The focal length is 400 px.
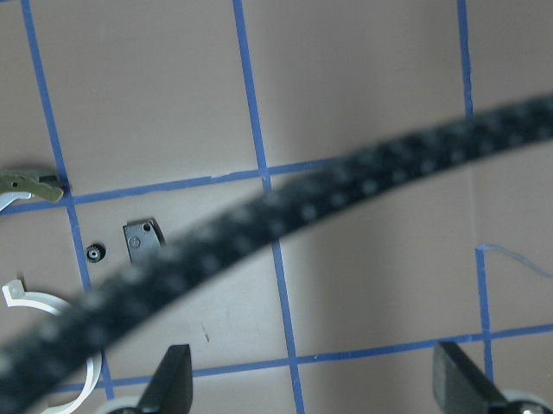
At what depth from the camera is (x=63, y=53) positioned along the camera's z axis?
45.8 cm

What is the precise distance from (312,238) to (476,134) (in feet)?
1.225

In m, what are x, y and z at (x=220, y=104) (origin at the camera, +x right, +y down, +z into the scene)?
(-0.067, -0.120, 0.462)

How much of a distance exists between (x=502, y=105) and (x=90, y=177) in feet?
1.591

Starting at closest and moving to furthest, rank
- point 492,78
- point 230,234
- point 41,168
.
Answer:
point 230,234 < point 492,78 < point 41,168

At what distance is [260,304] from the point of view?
0.494 metres

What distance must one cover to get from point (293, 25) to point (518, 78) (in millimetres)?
259

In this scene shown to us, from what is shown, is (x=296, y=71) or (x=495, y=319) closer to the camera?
(x=296, y=71)

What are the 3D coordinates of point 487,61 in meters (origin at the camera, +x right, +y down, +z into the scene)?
(0.233, -0.164, 0.446)

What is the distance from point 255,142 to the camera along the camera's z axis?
0.467m

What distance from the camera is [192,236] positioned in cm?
9.6

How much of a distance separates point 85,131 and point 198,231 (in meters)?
0.438

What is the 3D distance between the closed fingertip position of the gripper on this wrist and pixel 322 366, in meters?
0.373

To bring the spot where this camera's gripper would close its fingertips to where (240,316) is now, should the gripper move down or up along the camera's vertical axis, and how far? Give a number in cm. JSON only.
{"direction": "down", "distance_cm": 7.7}

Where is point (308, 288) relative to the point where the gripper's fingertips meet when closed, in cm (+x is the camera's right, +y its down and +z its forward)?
(2.4, 4.0, 32.9)

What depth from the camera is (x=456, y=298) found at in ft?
1.593

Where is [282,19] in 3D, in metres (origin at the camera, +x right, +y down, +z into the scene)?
(0.005, -0.211, 0.446)

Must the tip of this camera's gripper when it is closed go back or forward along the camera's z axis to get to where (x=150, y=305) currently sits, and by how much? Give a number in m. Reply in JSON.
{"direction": "back", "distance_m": 0.066}

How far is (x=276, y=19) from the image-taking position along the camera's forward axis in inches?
17.57

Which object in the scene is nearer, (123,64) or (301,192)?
(301,192)

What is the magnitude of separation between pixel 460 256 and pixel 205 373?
34.8 centimetres

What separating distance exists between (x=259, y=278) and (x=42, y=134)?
1.012 feet

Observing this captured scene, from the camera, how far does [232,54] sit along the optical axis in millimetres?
453

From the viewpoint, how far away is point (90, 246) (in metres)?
0.486

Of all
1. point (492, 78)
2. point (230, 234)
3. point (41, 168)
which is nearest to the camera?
point (230, 234)

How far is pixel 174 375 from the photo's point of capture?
4.88 inches

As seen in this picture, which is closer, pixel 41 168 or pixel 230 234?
pixel 230 234
